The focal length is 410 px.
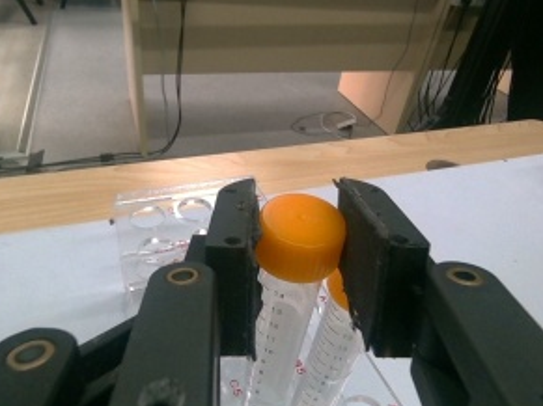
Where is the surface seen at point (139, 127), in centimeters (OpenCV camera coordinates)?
(-50.7, -28.8, 153.2)

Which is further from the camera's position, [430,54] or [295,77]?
[295,77]

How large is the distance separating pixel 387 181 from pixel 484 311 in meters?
0.323

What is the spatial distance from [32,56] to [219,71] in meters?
1.439

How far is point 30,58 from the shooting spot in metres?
2.202

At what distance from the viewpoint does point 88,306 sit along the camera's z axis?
0.763ft

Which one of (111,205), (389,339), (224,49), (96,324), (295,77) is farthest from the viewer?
(295,77)

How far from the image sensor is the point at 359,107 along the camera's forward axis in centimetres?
218.6

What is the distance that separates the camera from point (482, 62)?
1.333 meters

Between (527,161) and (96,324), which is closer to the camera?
(96,324)

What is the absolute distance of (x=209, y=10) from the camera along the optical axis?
51.55 inches

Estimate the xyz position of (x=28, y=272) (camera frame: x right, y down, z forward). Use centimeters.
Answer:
(-15.2, 4.4, 24.6)

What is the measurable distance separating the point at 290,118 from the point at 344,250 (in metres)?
1.933

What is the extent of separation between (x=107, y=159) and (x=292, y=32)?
32.47 inches

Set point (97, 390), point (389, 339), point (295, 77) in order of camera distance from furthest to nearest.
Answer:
1. point (295, 77)
2. point (389, 339)
3. point (97, 390)

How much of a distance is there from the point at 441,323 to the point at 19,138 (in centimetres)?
182.7

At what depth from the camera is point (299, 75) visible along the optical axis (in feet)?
8.075

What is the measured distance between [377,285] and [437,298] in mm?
13

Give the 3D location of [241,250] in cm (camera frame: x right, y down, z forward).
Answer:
(-0.6, 0.9, 7.8)

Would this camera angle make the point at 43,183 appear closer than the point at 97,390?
No

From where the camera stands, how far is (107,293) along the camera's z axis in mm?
242

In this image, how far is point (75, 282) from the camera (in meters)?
0.246

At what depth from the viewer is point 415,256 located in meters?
0.078
